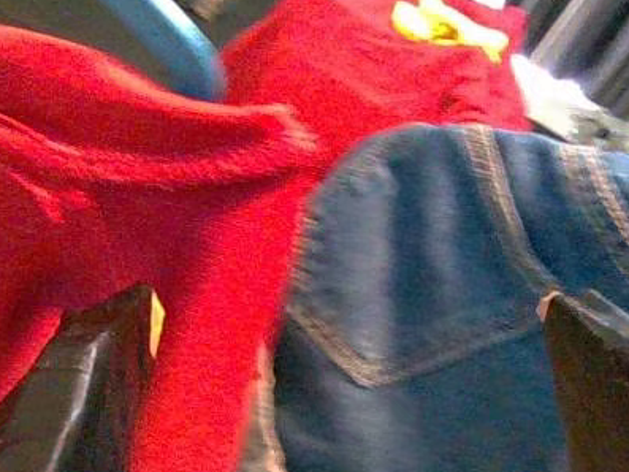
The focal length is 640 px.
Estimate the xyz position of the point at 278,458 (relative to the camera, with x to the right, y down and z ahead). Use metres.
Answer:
(-0.016, 0.097, 0.283)

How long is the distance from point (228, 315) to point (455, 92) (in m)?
1.182

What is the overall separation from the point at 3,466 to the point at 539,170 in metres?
0.216

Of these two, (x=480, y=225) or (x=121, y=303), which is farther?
(x=480, y=225)

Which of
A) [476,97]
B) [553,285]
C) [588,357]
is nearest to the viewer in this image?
[588,357]

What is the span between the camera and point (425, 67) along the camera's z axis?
1263 mm

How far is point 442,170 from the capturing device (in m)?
0.268

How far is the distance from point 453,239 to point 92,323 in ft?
0.628

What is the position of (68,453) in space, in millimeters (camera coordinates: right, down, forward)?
(-26, 23, 66)

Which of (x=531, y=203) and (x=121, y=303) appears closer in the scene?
(x=121, y=303)

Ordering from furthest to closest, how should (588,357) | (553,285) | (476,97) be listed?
(476,97) > (553,285) > (588,357)

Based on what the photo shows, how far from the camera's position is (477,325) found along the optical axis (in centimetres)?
24.5

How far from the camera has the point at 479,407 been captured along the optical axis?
24.0 centimetres

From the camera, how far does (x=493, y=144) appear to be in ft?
0.843

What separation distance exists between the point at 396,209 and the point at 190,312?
17.9 centimetres

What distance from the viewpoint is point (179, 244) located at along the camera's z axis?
0.109m

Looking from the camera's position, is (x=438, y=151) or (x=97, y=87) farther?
(x=438, y=151)

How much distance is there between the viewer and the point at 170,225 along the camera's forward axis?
10.9cm

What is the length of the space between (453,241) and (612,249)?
0.196ft

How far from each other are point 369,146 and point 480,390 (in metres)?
0.117

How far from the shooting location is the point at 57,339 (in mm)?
82

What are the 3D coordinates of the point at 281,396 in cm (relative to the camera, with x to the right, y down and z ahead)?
(-1.5, 7.1, 28.6)

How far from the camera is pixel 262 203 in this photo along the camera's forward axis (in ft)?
0.353
